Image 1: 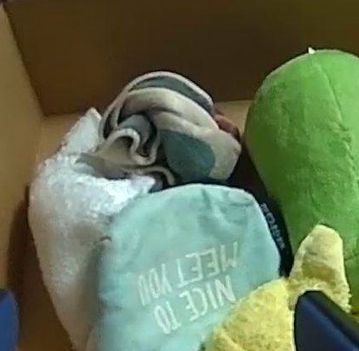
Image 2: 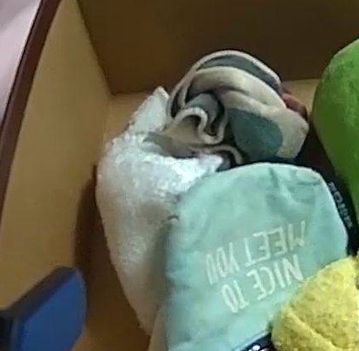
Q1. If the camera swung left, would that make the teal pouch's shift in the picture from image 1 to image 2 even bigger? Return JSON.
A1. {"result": "yes"}

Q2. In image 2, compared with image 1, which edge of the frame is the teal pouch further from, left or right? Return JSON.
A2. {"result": "left"}

